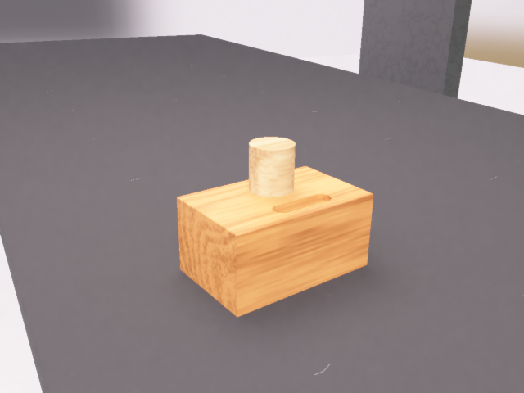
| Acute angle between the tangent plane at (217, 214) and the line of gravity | 90 degrees |
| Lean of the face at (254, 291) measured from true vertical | 0 degrees |
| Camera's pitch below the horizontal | 22 degrees |
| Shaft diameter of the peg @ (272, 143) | 0.03 metres |
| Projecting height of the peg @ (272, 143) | 0.03 metres |
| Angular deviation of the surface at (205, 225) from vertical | 0 degrees |
